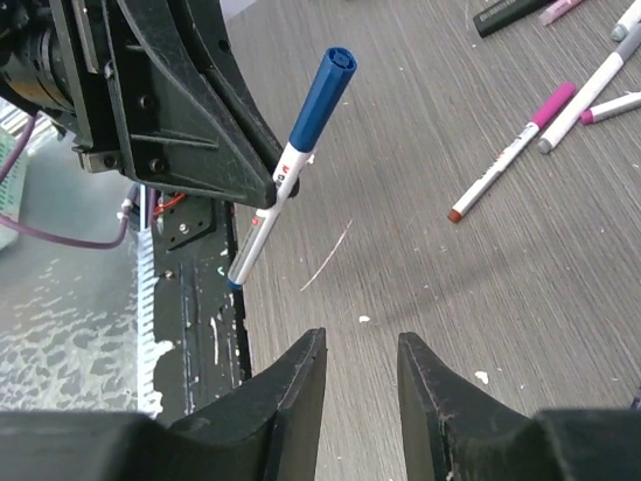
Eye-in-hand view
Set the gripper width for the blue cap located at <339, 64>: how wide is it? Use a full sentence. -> The blue cap located at <339, 64> is approximately 11 millimetres in width.
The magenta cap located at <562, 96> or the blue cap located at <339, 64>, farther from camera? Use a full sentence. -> Between the magenta cap located at <562, 96> and the blue cap located at <339, 64>, the object deeper in the scene is the magenta cap.
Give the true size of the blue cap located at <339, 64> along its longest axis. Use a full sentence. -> End to end, the blue cap located at <339, 64> spans about 42 millimetres.
